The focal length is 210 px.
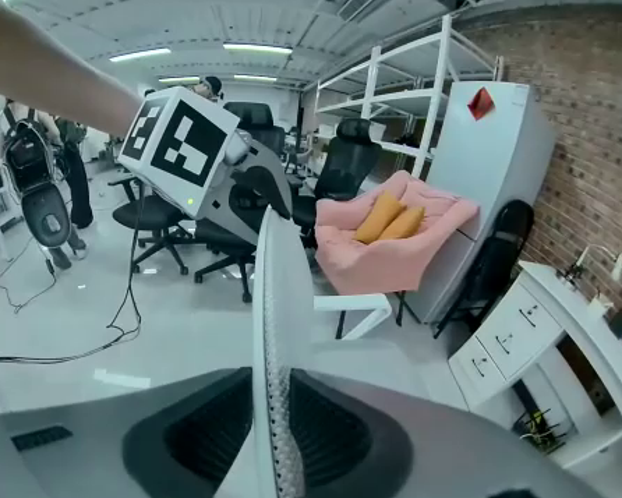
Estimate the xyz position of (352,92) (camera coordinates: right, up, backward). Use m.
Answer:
(0.795, 2.710, -3.314)

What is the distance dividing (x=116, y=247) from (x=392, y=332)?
2.288 meters

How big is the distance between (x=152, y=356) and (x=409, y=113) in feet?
9.935

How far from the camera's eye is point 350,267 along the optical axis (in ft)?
3.276

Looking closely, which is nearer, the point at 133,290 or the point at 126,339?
the point at 126,339

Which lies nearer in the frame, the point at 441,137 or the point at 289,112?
the point at 441,137

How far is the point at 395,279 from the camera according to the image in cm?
109.5

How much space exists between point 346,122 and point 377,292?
4.367 feet

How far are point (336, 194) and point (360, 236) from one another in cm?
31.8

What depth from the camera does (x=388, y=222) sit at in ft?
4.166

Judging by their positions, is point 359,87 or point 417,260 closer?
point 417,260

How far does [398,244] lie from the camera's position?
37.98 inches

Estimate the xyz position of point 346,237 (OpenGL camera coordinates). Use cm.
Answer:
(21.7, 6.9, -130.6)

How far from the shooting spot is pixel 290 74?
4.388 meters

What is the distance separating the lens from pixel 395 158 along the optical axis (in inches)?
96.85

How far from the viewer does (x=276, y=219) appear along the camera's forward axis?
0.250 meters

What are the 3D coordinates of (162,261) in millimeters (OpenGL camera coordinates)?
(-1136, -82, -1379)

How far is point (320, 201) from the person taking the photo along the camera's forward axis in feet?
4.364

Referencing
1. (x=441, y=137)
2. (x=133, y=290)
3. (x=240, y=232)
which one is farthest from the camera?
(x=441, y=137)

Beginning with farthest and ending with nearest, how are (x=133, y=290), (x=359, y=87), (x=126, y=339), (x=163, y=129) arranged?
(x=359, y=87), (x=133, y=290), (x=126, y=339), (x=163, y=129)

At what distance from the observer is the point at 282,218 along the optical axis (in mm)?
267

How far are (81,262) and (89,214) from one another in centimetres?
87.5

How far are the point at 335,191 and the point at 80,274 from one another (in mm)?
2145
